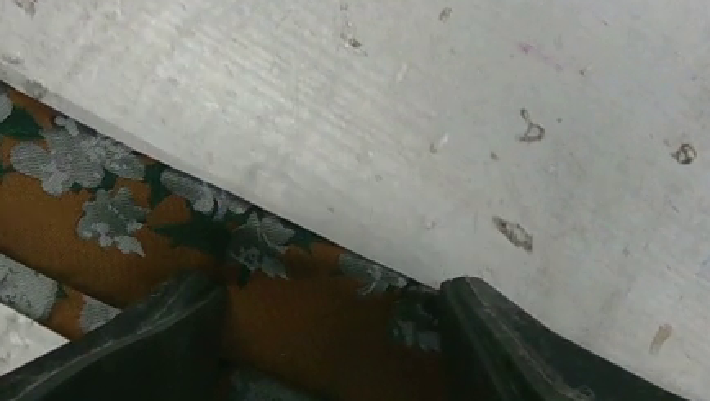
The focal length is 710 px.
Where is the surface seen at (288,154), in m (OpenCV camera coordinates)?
(-0.015, -0.010, 0.157)

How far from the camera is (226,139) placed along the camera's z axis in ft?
0.510

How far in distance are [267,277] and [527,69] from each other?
7.5 cm

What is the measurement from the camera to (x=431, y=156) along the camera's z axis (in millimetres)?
160

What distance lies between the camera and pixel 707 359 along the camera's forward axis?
165mm

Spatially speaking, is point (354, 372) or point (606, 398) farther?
point (354, 372)

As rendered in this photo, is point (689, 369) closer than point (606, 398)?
No

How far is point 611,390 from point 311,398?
0.276 feet

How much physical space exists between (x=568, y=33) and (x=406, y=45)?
0.124ft

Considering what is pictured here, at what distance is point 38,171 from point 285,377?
0.069 metres

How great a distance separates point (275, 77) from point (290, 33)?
0.034ft

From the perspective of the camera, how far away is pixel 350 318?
0.509 ft

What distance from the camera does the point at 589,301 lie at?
0.163 m

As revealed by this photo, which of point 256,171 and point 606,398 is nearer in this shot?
point 606,398

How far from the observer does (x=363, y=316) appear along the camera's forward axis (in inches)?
6.11

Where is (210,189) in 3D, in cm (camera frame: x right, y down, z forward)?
(-3.2, -0.3, 15.4)

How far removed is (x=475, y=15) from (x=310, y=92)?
42mm

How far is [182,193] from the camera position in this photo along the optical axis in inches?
6.04

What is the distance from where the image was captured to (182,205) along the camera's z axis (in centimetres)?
15.3

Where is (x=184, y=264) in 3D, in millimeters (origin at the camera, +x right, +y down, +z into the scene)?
(-37, 14, 153)

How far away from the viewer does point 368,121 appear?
15.9cm
